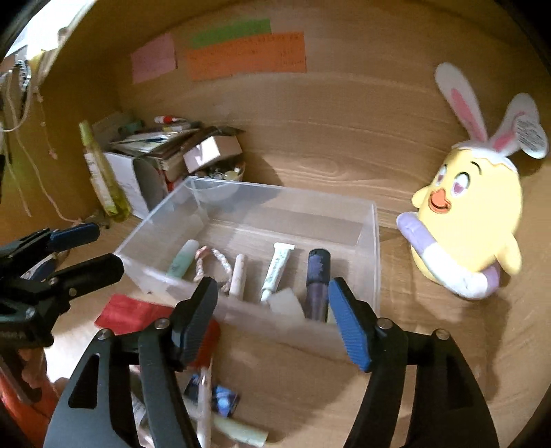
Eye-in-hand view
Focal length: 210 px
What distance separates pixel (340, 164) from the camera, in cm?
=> 31.0 centimetres
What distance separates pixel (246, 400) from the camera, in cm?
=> 14.6 centimetres
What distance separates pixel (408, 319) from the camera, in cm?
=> 18.8 centimetres
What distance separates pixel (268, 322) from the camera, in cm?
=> 15.2 centimetres
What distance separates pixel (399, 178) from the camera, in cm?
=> 28.1 centimetres
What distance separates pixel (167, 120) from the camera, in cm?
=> 34.5 centimetres
